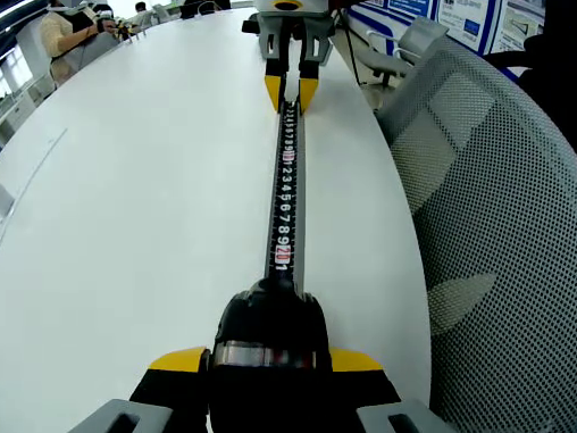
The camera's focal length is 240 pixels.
With the point at (414, 174) as zero, what's the depth of the point at (331, 101)?
2.8 inches
How far does the camera sit from the point at (309, 183)?
8.9 inches
Okay, the point at (409, 155) versus the point at (448, 243): which one's closer to the camera?
The point at (448, 243)
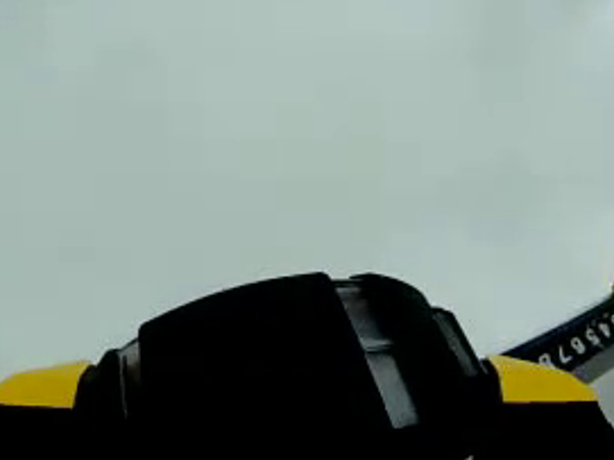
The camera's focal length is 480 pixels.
With the point at (75, 270) as zero, what's the depth of the point at (411, 75)?
6.4 inches
How far does the camera sit from the point at (3, 155)?
8.1 inches
Okay, the point at (107, 291) versus the point at (540, 100): which one's closer to the camera?
The point at (107, 291)
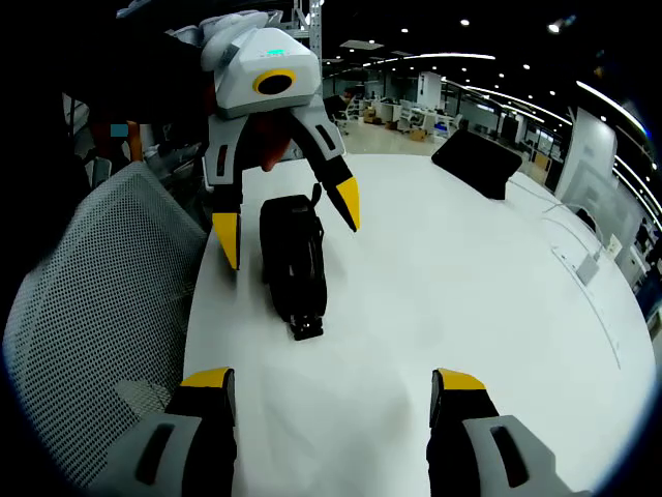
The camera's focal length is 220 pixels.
With the point at (341, 385) as zero, what's the depth of the point at (449, 305)?
1.8 inches
How far does the camera sit from the point at (446, 91)?
145.8 inches
Okay, the point at (389, 332) versus the point at (258, 240): which one's closer to the camera?
The point at (389, 332)
